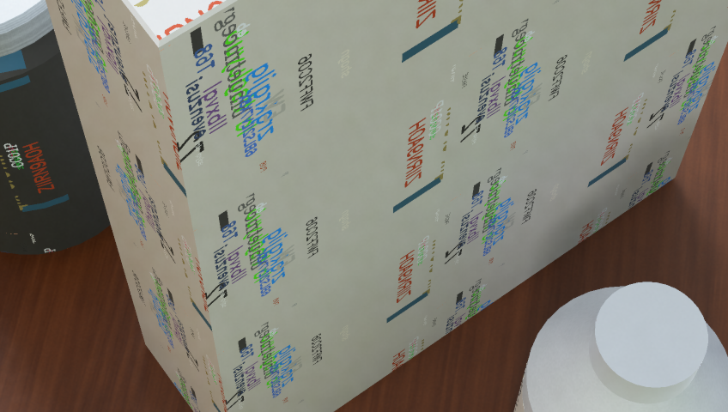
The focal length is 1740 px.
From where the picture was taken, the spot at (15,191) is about 0.553 m away.
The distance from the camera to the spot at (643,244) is 0.608 m.
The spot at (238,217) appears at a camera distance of 0.405 m.
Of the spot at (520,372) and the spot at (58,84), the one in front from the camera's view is the spot at (58,84).
